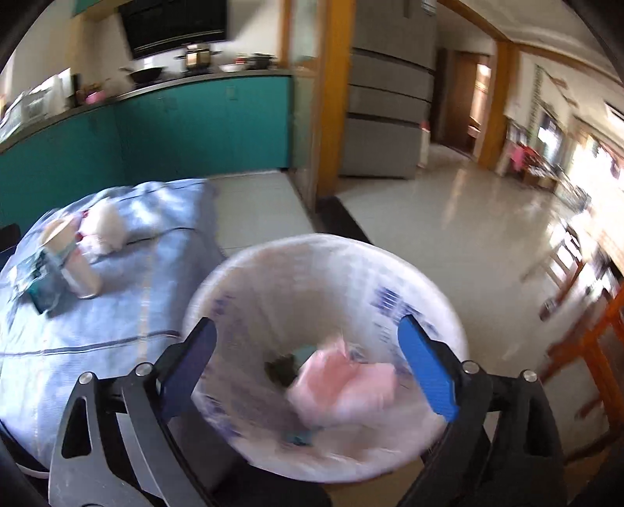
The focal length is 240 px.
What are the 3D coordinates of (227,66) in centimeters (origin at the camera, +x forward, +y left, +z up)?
(117.3, 54.0, 123.8)

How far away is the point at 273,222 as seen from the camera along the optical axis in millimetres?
1213

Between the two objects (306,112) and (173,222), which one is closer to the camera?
(173,222)

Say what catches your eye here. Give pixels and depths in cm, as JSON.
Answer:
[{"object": "bin", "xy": [448, 324], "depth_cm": 21.7}]

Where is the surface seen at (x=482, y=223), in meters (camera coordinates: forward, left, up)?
(1.442, -1.292, 0.222)

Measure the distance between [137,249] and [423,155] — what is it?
250.4 cm

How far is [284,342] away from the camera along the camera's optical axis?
35.3 centimetres

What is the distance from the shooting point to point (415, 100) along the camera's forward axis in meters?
1.394

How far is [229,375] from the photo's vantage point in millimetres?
213

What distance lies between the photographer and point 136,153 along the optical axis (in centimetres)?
128.0

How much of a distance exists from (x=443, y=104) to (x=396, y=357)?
4.640 meters

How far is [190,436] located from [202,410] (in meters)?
0.027

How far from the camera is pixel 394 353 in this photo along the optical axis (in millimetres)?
288

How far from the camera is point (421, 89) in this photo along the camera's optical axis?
1336 millimetres

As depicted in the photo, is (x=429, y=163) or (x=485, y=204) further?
(x=429, y=163)

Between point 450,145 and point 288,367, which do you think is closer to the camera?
point 288,367

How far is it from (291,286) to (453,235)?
130.1cm

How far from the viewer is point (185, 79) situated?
1.094m
